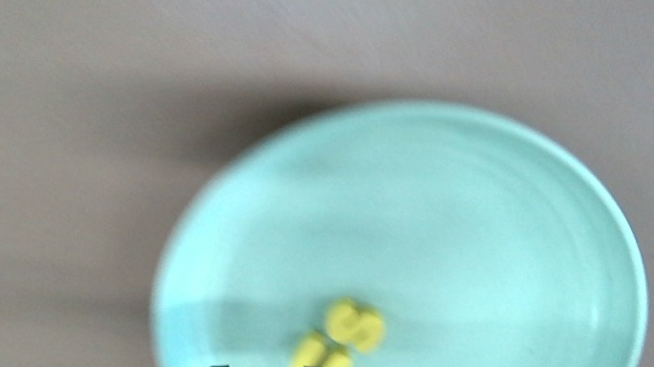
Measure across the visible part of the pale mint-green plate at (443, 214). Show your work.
True size ≈ 18.7 cm
Opposite edges: (181, 223), (643, 336)
Size in the image = sqrt((643 - 181)^2 + (336 - 223)^2) = 476 px
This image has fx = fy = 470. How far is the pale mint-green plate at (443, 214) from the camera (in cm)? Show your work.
Distance = focal length * true size / size in the image = 470 * 18.7 / 476 = 18.5 cm
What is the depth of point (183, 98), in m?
0.187
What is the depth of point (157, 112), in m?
0.189
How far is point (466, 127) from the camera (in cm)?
17.0
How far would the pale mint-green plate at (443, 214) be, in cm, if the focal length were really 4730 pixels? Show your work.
Distance = focal length * true size / size in the image = 4730 * 18.7 / 476 = 185.8 cm
